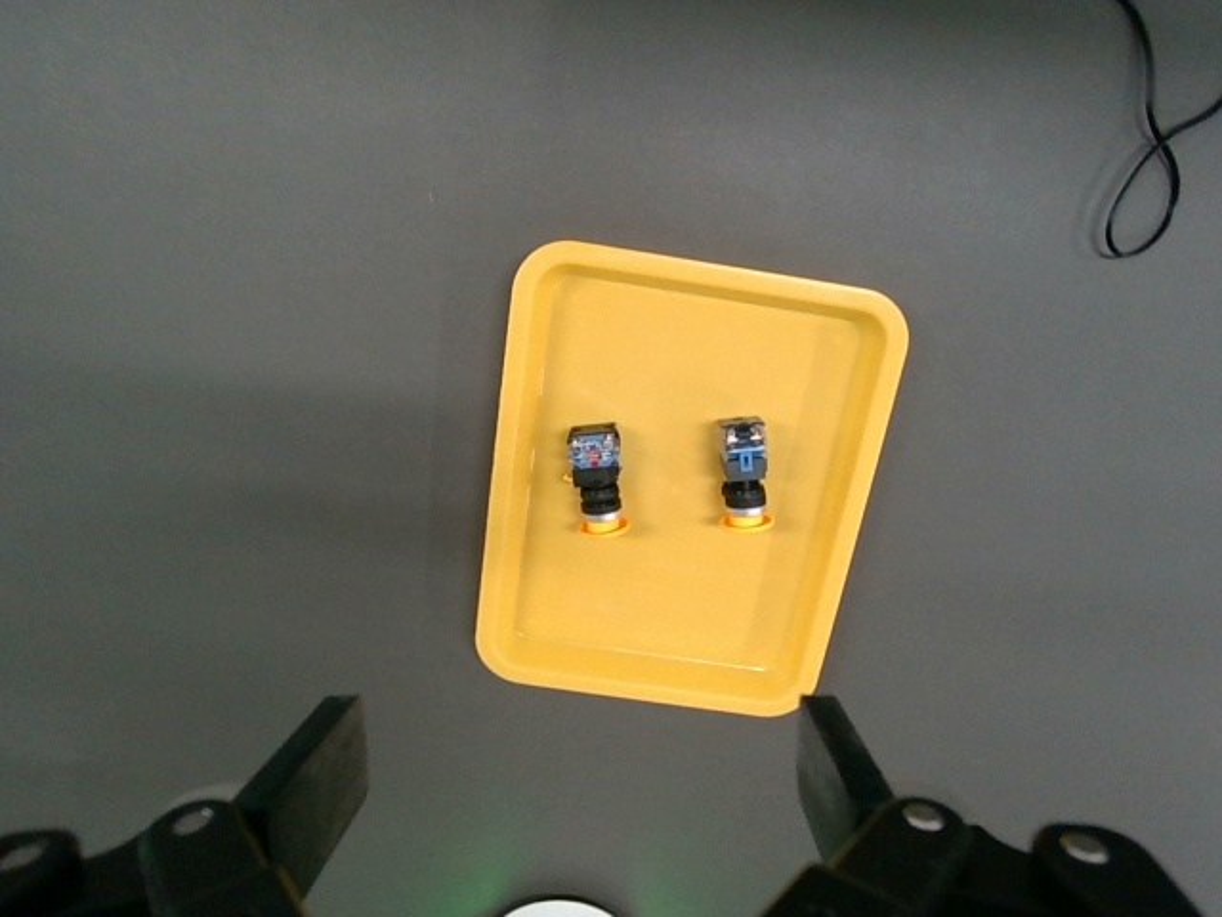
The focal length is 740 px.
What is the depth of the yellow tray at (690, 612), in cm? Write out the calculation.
Physical size ≈ 26.6 cm
Edge pixels: (495, 454), (862, 512)
Size in pixels = √((862 − 495)² + (512 − 454)²) = 372 px
Distance from the camera = focal length × physical size ÷ size in pixels = 740 × 26.6 ÷ 372 = 52.9 cm
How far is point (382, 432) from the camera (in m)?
0.55
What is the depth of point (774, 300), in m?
0.50
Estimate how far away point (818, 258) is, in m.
0.50
